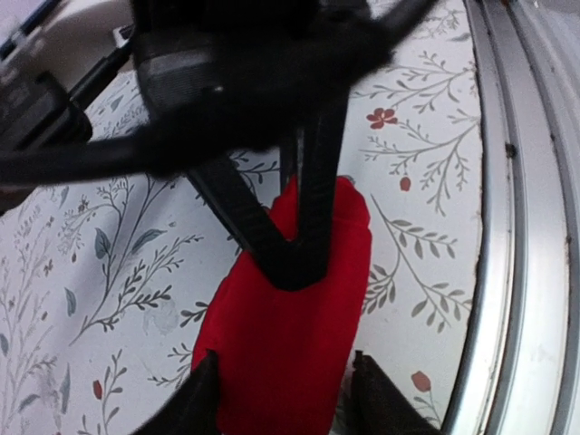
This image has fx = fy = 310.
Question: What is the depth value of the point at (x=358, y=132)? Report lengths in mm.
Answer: 164 millimeters, roughly.

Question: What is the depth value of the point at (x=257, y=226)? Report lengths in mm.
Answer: 91 millimeters, roughly.

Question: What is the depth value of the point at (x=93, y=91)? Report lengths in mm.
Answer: 87 millimeters, roughly.

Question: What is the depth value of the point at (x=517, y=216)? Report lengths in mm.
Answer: 112 millimeters, roughly.

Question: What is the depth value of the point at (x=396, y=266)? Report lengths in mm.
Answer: 119 millimeters, roughly.

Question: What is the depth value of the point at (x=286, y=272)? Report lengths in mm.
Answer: 94 millimeters, roughly.

